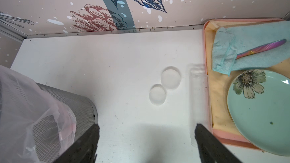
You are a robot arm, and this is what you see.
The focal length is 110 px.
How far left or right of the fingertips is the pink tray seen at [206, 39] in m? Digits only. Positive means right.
0.215

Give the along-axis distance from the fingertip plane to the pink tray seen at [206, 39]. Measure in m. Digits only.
0.342

